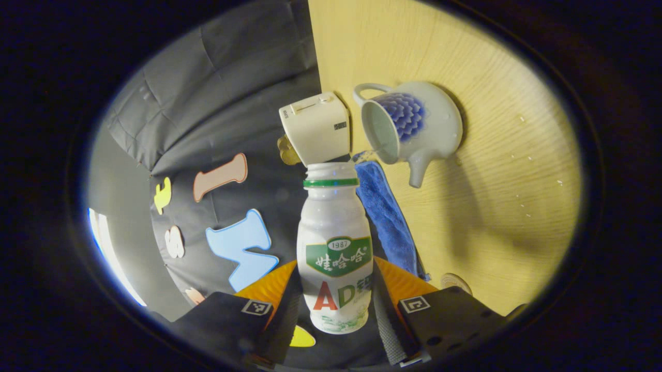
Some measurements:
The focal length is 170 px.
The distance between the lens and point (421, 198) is 26 cm.
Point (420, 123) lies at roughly 10 cm from the camera.
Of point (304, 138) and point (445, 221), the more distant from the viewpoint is point (304, 138).
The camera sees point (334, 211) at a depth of 10 cm.
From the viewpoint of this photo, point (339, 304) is 10 cm away.
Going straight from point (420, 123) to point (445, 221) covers 19 cm.
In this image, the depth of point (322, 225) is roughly 10 cm.
